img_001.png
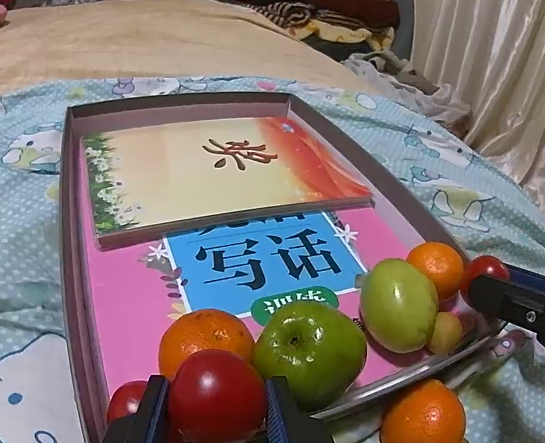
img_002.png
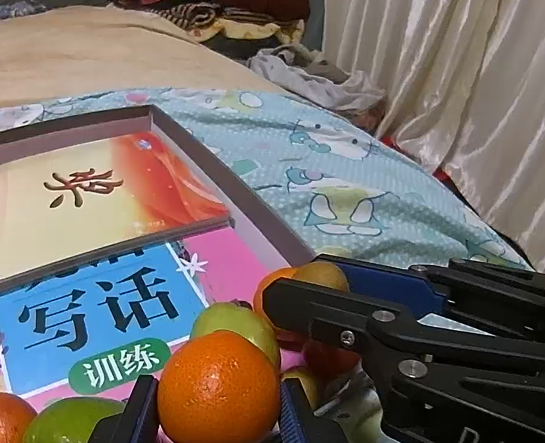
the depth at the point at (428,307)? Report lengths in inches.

Around 5.3 inches.

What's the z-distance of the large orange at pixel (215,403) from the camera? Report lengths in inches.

3.6 inches, roughly.

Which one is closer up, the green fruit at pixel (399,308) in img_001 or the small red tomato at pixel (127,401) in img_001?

The closer one is the small red tomato.

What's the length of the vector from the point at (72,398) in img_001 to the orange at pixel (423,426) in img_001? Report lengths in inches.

About 6.1 inches.

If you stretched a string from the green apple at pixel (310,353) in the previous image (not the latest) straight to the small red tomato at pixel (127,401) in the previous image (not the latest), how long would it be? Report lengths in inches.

Looks like 2.6 inches.

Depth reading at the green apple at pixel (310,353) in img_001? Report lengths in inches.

The camera is 4.8 inches from the green apple at pixel (310,353) in img_001.

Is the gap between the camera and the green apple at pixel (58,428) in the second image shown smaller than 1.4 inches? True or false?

False

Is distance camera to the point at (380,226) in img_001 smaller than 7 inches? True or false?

False

